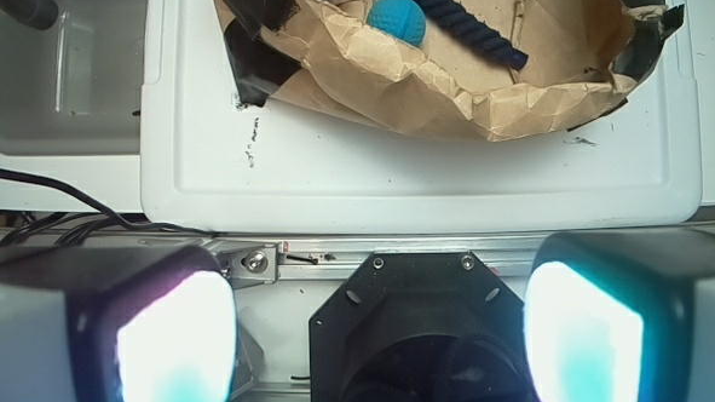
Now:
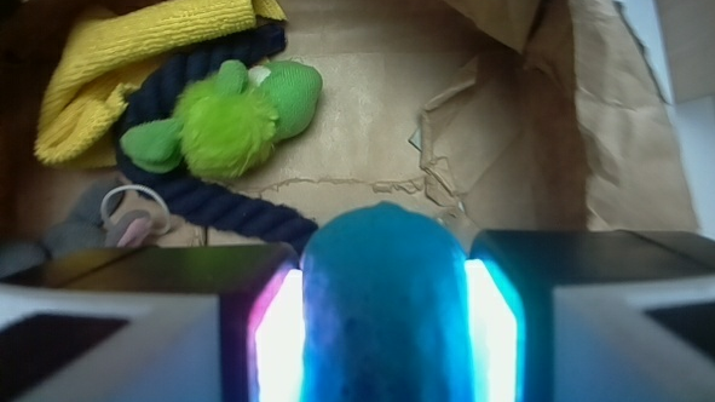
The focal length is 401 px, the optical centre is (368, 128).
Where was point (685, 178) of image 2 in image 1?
out of view
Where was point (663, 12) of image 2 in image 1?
out of view
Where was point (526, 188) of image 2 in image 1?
out of view
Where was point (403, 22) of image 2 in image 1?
out of view
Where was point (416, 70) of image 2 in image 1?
out of view
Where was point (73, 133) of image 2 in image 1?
out of view
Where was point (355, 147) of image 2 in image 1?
out of view
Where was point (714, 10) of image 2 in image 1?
out of view
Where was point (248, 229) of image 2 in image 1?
out of view
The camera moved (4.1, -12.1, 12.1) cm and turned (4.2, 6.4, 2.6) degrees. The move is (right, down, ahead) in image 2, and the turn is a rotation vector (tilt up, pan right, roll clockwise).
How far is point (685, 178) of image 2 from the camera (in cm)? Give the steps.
Same point in image 1: out of view, so can't triangulate
Estimated depth ≈ 9.7 cm
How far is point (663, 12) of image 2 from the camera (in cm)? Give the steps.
Same point in image 1: out of view, so can't triangulate
Estimated depth ≈ 21.1 cm
